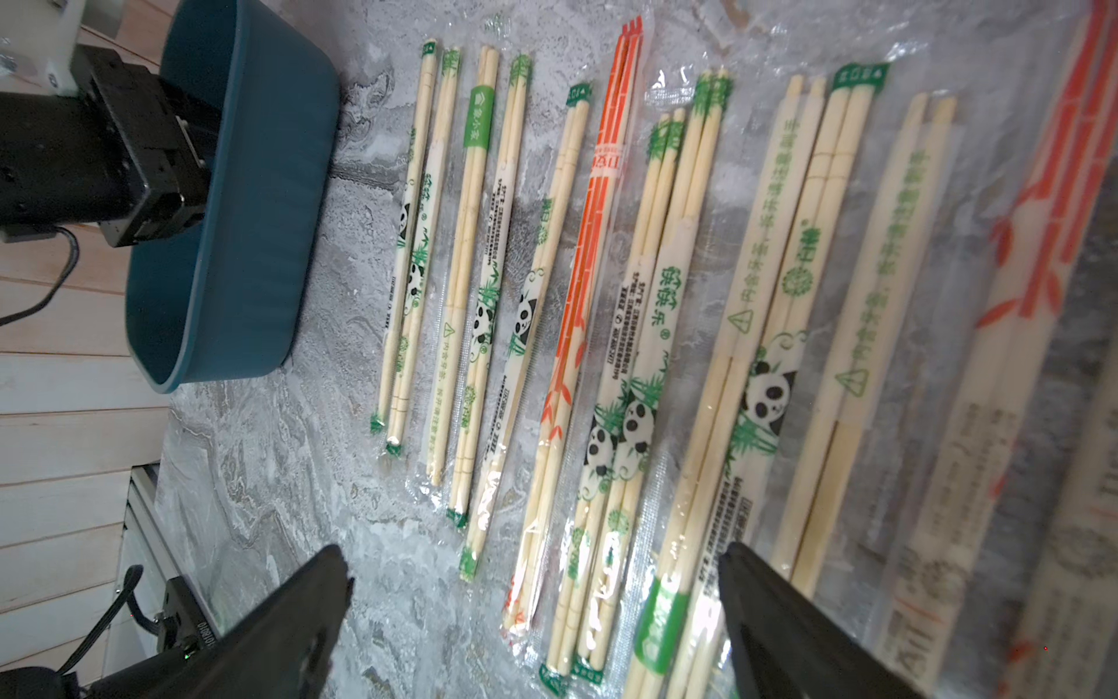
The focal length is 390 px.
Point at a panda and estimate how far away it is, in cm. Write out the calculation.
Pixel: (603, 442)
Endpoints: (591, 498), (604, 430)
Apparent size = √((604 - 591)² + (498 - 430)²) = 69 px
Actual size ≈ 2.5 cm
Distance from the camera = focal length · actual size / apparent size = 390 · 2.5 / 69 = 14.1 cm
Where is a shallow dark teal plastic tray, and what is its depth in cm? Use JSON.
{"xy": [215, 282], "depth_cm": 22.6}
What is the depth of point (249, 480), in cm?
31.7
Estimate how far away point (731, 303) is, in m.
0.124
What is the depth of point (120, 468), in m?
0.496
